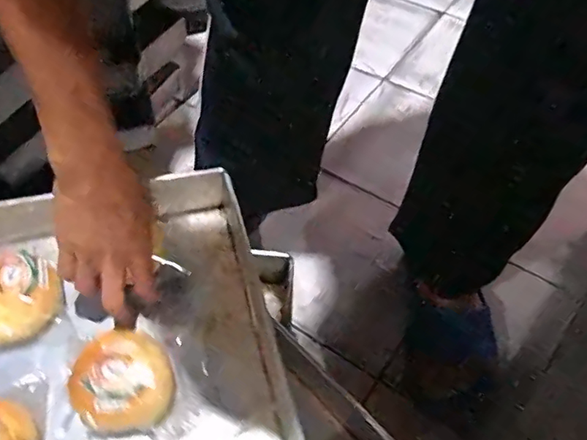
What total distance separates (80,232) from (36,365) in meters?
0.158

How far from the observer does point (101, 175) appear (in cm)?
41.1

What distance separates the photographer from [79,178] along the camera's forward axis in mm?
405

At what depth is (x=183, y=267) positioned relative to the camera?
1.799 ft

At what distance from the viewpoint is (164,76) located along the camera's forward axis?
1.040m

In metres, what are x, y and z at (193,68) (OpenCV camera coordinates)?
(-0.234, -0.348, 1.200)

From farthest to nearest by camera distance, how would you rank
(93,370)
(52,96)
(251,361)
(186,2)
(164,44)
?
(186,2)
(164,44)
(251,361)
(93,370)
(52,96)

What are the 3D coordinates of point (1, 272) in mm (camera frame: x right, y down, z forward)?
(-287, 51, 470)

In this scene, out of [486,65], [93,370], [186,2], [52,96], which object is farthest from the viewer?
[186,2]

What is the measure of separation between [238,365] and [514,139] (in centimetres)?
36.7

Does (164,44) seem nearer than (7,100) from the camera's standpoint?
No

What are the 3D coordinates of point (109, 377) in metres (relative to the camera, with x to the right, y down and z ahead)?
(-0.157, 0.134, 0.418)

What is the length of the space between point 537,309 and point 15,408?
758 mm

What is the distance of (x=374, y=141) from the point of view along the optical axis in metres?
1.110

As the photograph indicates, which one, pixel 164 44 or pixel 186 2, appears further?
pixel 186 2

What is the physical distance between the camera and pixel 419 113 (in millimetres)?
1124

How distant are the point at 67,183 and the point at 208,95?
31.5cm

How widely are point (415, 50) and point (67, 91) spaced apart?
102.6 cm

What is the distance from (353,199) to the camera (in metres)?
1.018

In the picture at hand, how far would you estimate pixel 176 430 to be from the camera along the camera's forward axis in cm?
44.7

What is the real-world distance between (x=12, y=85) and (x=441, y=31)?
97.5 centimetres

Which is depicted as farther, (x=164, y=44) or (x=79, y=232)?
(x=164, y=44)

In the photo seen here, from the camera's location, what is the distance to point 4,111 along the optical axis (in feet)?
2.211
